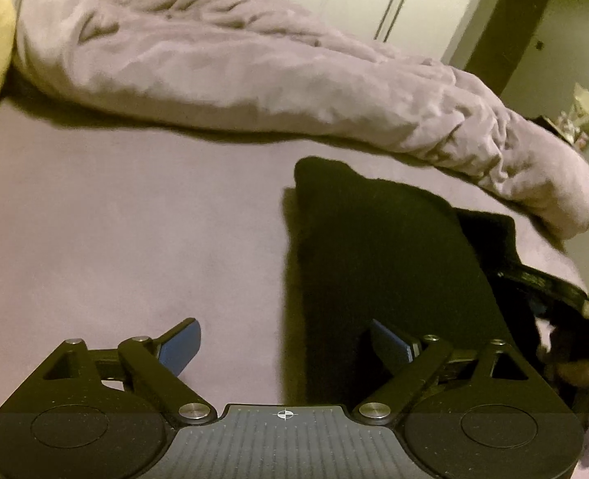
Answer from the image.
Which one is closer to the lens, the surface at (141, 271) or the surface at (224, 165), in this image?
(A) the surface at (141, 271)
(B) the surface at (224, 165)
(A) the surface at (141, 271)
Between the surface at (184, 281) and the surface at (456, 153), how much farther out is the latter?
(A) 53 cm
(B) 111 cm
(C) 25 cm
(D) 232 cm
(C) 25 cm
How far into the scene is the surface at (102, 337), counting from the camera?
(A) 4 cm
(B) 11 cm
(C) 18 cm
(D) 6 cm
(C) 18 cm
